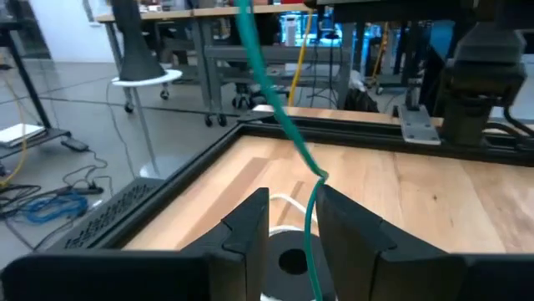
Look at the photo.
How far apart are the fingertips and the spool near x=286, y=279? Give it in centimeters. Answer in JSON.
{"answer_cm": 12}
